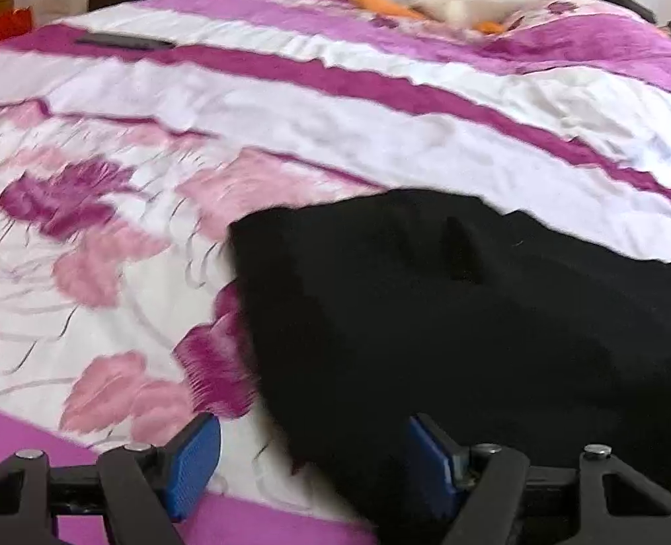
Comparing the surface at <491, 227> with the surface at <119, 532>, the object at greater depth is the surface at <491, 227>.
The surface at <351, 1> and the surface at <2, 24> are 65.5 inches apart.
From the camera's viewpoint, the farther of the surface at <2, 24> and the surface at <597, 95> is the surface at <2, 24>.
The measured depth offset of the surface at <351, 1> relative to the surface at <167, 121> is 41.3 inches.
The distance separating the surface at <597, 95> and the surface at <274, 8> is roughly 32.5 inches.
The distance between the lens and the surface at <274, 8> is 45.8 inches.
